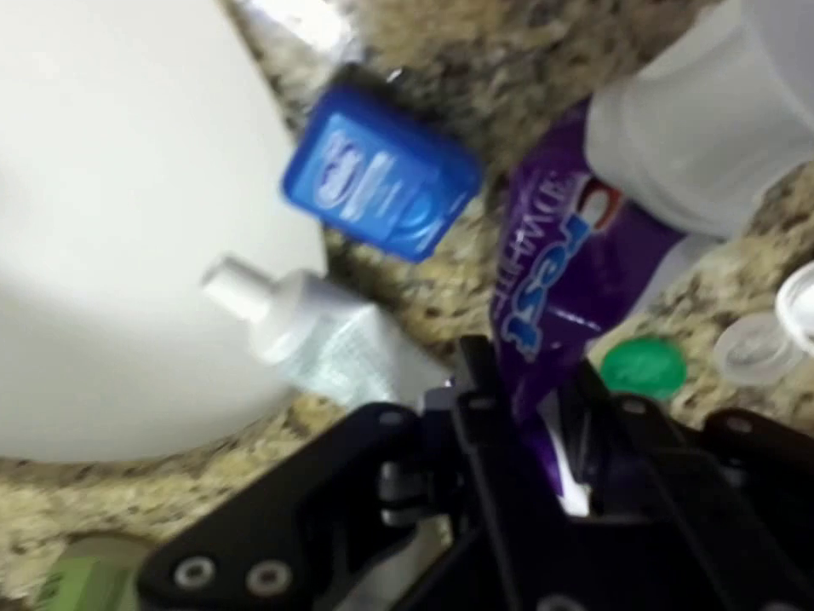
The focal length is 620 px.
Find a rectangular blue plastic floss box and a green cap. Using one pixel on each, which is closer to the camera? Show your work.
Rectangular blue plastic floss box: at (381, 177), depth ≈ 17.7 cm
Green cap: at (642, 369), depth ≈ 24.6 cm
Depths: 17.7 < 24.6
Closer: rectangular blue plastic floss box
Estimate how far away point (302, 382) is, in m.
0.221
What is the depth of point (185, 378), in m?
0.291
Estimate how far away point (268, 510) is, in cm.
9.3
